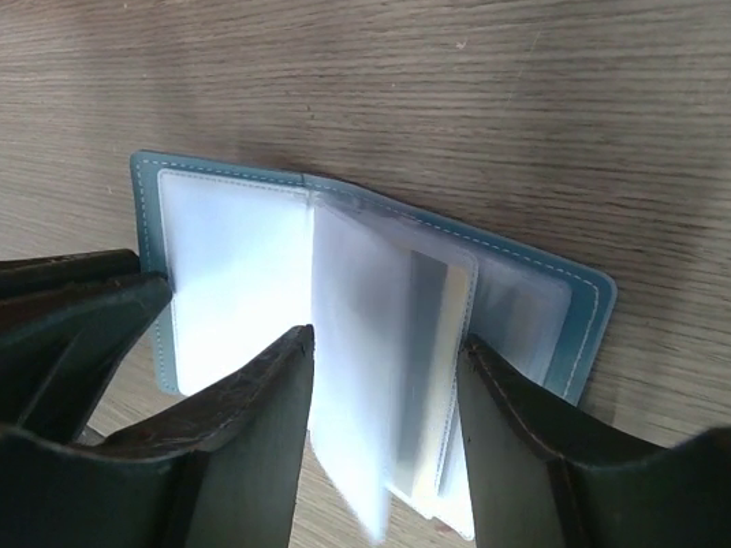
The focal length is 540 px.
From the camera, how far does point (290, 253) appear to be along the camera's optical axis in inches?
6.96

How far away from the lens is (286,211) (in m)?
0.171

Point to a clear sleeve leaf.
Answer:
(357,319)

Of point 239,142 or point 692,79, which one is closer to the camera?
point 692,79

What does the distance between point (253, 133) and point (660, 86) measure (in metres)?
0.129

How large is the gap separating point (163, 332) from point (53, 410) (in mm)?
45

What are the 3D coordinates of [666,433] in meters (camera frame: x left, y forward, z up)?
(-0.077, 0.133, -0.041)

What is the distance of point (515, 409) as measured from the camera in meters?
0.088

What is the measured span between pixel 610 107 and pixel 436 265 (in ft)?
0.183

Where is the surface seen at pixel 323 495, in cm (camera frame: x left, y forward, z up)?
(1.8, 23.3, -9.6)

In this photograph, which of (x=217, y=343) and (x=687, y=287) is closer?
(x=687, y=287)

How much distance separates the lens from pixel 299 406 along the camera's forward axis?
0.415 ft

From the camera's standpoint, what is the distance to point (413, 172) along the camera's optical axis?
0.155m

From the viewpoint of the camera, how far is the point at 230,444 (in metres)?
0.074

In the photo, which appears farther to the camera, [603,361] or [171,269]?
[171,269]

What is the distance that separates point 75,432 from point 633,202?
0.178 m

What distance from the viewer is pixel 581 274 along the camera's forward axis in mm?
131

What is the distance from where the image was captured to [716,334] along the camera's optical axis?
11.9 centimetres
